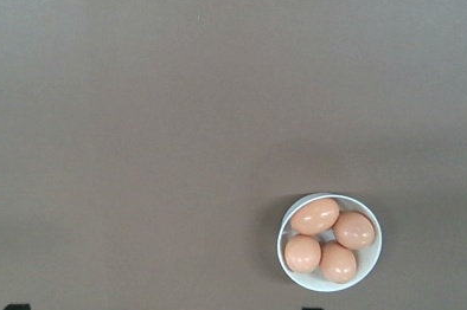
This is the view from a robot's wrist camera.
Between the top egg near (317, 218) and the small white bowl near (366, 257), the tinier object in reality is the top egg.
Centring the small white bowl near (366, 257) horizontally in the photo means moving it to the left.
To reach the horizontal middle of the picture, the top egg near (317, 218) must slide left.
